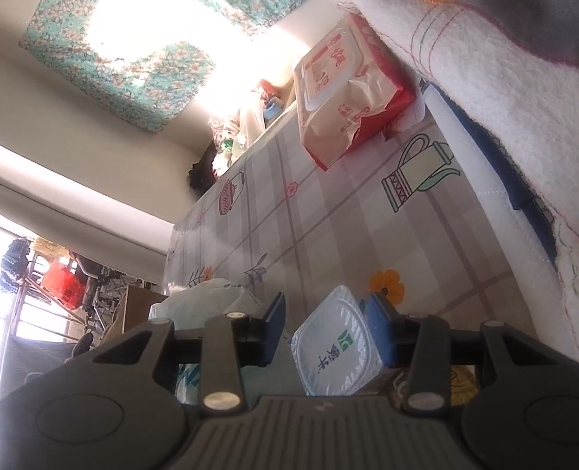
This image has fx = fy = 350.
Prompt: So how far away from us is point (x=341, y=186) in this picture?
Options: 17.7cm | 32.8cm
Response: 32.8cm

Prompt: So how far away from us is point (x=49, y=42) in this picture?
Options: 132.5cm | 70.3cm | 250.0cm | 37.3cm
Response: 132.5cm

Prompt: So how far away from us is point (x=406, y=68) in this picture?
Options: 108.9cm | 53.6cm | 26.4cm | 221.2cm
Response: 26.4cm

